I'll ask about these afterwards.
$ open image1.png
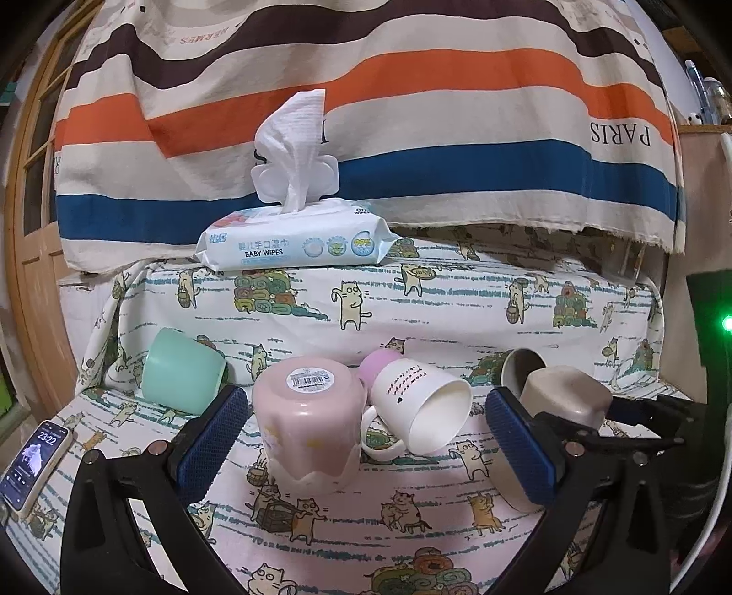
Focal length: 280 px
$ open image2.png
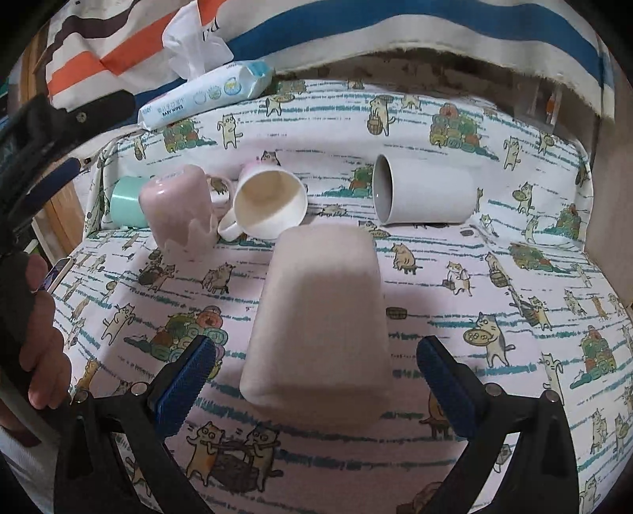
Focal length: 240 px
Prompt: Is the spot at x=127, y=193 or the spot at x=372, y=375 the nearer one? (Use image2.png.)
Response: the spot at x=372, y=375

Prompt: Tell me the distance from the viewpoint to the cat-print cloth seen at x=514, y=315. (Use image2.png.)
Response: 155 mm

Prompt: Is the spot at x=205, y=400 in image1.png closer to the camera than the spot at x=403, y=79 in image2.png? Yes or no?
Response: yes

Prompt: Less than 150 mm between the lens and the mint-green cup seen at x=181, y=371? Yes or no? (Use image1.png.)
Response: no

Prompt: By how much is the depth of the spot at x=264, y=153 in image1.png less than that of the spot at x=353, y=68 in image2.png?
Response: 60 mm

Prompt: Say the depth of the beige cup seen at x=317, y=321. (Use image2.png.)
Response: 112 mm

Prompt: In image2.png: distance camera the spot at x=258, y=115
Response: 263 mm

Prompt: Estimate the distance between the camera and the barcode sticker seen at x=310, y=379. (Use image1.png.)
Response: 194 mm

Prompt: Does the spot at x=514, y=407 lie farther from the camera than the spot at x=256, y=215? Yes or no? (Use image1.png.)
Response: no

